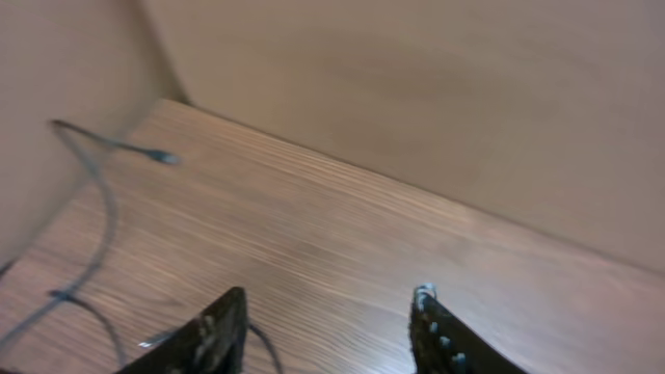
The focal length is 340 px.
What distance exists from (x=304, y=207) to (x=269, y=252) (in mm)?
76

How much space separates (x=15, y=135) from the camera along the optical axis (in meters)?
0.380

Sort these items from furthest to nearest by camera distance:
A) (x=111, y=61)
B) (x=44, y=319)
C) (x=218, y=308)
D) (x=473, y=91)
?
1. (x=111, y=61)
2. (x=44, y=319)
3. (x=473, y=91)
4. (x=218, y=308)

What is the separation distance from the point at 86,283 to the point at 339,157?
0.353 meters

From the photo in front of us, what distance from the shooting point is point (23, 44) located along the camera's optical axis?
35.7 cm

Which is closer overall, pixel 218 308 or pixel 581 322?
pixel 218 308

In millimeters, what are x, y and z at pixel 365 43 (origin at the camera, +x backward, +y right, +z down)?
(-318, 30, -136)

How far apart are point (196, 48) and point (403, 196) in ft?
1.077

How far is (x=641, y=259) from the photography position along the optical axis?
0.406 metres

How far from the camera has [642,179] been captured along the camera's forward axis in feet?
1.036

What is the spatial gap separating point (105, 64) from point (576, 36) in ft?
1.737

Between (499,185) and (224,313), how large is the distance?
39.6 cm

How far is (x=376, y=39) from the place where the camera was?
31.1cm

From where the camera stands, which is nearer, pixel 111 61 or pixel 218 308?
pixel 218 308

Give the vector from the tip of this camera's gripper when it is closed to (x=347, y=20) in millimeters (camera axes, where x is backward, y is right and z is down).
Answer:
(-211, 14, -186)

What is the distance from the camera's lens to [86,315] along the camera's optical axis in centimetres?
38.1

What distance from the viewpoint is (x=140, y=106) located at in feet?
1.728

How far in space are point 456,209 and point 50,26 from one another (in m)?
0.531

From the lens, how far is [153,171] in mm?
476

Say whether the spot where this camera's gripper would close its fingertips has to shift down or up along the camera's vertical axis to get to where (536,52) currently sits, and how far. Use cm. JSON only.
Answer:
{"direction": "up", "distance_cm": 14.0}

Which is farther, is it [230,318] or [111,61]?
[111,61]

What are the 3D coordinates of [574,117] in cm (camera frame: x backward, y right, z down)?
(-29.4, 21.2, -6.1)

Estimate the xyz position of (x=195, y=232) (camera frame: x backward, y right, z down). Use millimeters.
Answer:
(-431, -176, 57)

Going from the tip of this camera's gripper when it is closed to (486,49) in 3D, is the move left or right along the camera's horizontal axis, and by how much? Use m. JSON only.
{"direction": "right", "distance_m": 0.127}

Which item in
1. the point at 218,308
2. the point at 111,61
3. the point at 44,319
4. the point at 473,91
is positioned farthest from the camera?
the point at 111,61

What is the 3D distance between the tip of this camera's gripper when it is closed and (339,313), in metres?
0.311

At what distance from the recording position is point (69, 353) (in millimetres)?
363
